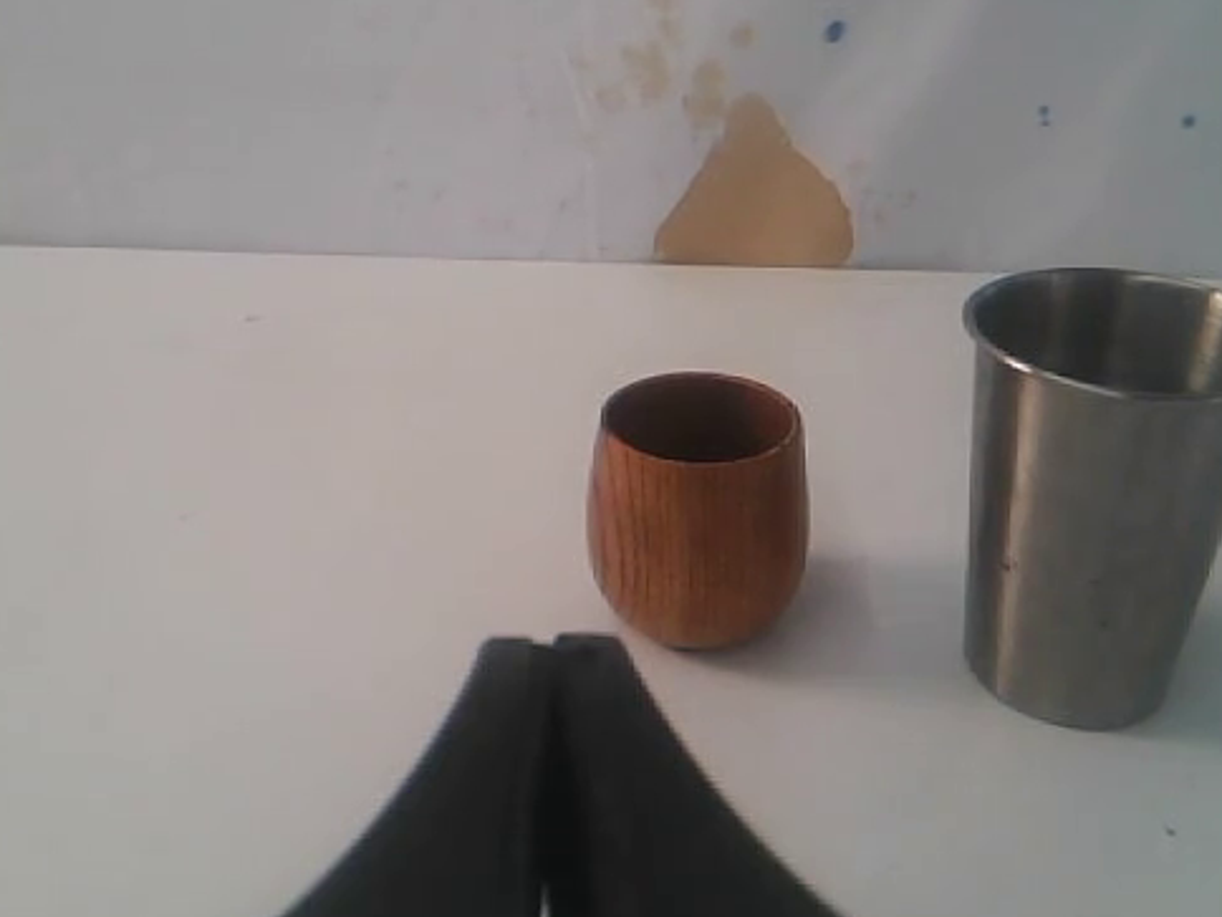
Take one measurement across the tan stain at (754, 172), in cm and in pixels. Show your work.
Actual size ~ 9.4 cm
Opposite edges: (754, 97), (754, 263)
Size in pixels = 263 - 97 = 166 px
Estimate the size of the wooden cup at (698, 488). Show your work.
Actual size ~ 9.7 cm
Opposite edges: (698, 375), (698, 647)
Size in pixels = 647 - 375 = 272 px
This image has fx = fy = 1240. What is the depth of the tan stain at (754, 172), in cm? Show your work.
Depth = focal length * actual size / size in pixels = 1240 * 9.4 / 166 = 70.2 cm
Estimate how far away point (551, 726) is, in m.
0.096
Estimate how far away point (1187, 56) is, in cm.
61.5
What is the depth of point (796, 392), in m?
0.584
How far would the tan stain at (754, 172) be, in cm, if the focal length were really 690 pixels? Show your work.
Depth = focal length * actual size / size in pixels = 690 * 9.4 / 166 = 39.1 cm
